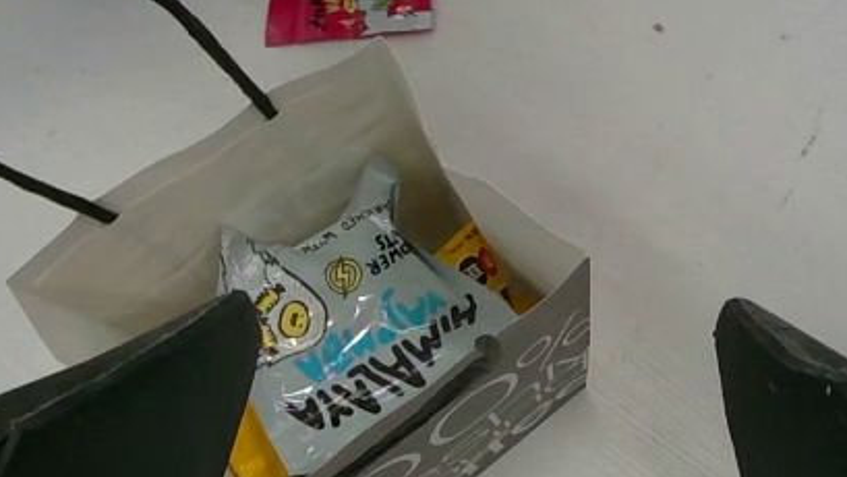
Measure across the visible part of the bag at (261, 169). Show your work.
Real size ≈ 12.4 cm
Edge pixels: (36, 326), (401, 74)
Apparent size = √((401 - 36)² + (326 - 74)²) = 444 px
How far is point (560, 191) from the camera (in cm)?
45.6
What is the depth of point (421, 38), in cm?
49.9
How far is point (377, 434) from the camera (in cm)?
22.4
